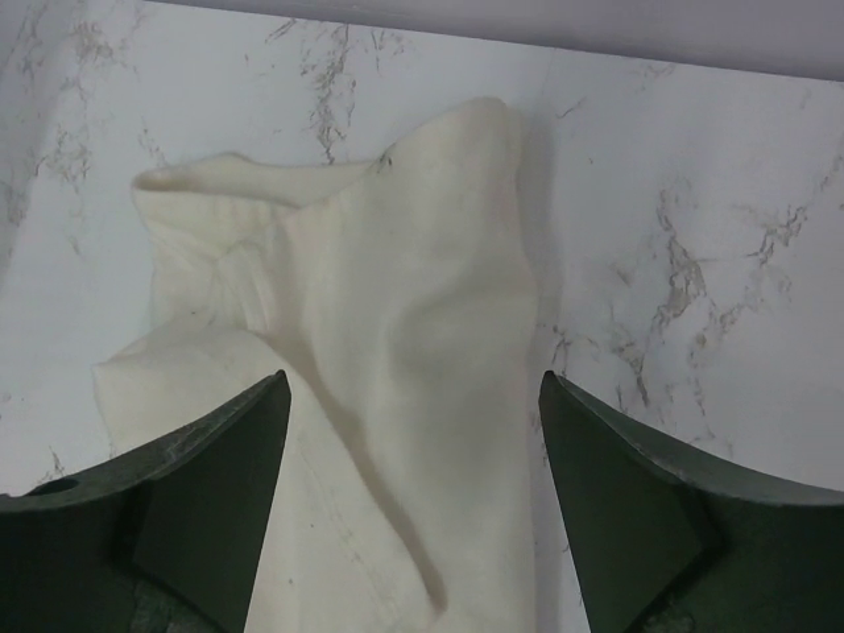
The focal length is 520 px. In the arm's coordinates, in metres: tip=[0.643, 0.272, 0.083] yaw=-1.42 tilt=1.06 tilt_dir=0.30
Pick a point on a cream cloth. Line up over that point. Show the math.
Cream cloth: at (373, 280)
Where the gripper would land: (453, 394)
Offset right in the image ≈ -0.029 m
Offset up in the image ≈ 0.046 m
Image right, in the arm's axes = (cos(yaw), sin(yaw)) = (cos(-1.42), sin(-1.42)) = (0.150, -0.989)
Image up, in the arm's axes = (-sin(yaw), cos(yaw)) = (0.989, 0.150)
Move = offset right × image right + offset up × image up = -0.029 × (0.150, -0.989) + 0.046 × (0.989, 0.150) = (0.041, 0.036) m
Goal = tip + move = (0.643, 0.272) + (0.041, 0.036) = (0.684, 0.308) m
Length of the move = √(0.041² + 0.036²) = 0.055 m
Already lined up (within 0.02 m)? 0.055 ≥ 0.02, so no
